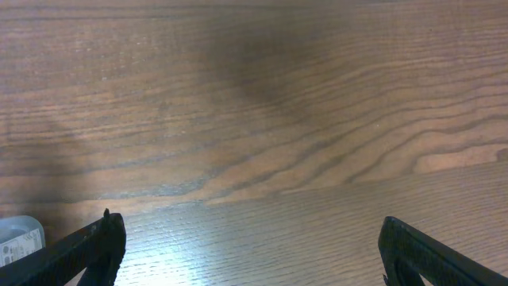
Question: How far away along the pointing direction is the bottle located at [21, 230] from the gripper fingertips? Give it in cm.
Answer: About 9.6 centimeters along the axis.

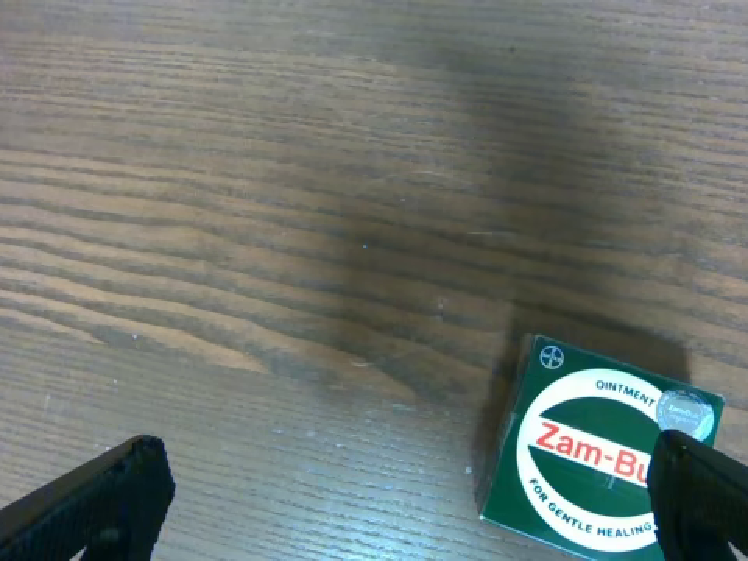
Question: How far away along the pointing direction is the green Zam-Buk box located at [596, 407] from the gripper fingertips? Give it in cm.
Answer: About 5.7 centimeters along the axis.

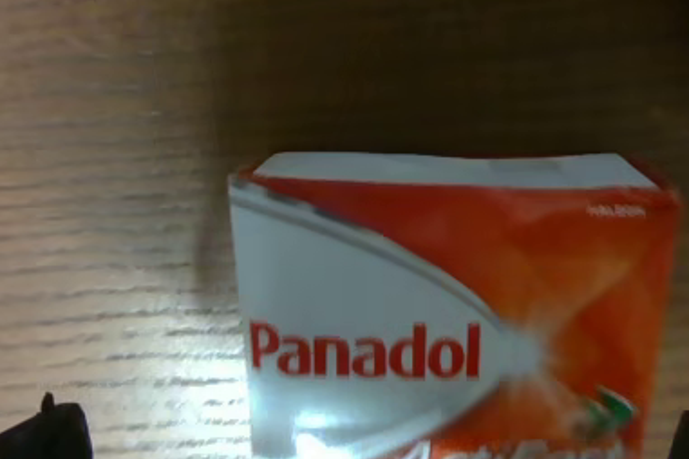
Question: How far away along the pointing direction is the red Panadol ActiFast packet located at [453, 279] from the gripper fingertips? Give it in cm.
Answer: About 0.8 centimeters along the axis.

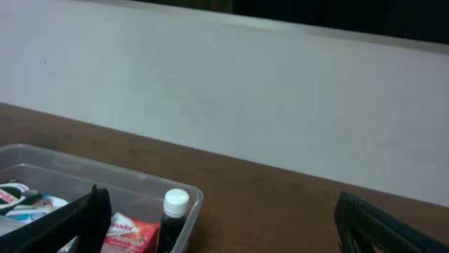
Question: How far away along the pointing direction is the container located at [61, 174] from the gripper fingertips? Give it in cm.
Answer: About 22.2 centimeters along the axis.

